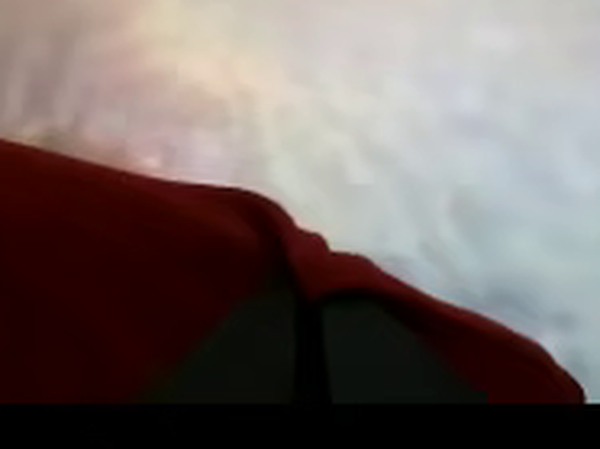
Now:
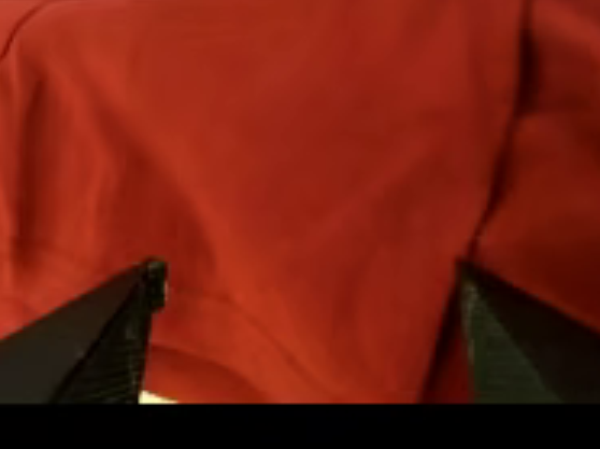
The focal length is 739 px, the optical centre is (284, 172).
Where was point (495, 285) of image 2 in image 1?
on the gripper
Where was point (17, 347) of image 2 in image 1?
on the gripper
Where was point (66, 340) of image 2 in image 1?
on the gripper
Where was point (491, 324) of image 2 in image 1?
on the gripper
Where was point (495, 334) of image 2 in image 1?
on the gripper
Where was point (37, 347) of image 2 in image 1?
on the gripper
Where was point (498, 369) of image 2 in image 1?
on the gripper
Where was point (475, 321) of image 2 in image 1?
on the gripper
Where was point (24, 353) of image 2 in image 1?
on the gripper
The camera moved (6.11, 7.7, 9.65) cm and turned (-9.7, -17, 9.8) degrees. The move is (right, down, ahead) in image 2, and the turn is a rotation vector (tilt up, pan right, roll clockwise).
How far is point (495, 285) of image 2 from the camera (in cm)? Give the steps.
In image 1: it moves with the camera, so can't triangulate
Depth ≈ 14.8 cm
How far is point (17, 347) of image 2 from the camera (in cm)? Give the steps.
In image 1: it moves with the camera, so can't triangulate
Depth ≈ 11.7 cm
